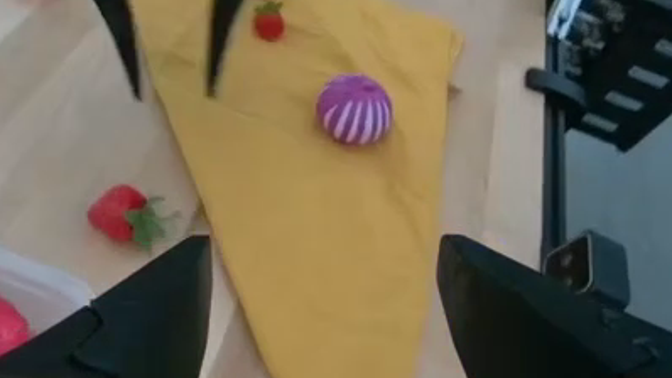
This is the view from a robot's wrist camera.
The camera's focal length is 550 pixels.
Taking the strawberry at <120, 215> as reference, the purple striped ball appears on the right side in the photo.
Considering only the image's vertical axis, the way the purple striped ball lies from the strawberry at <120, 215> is up.
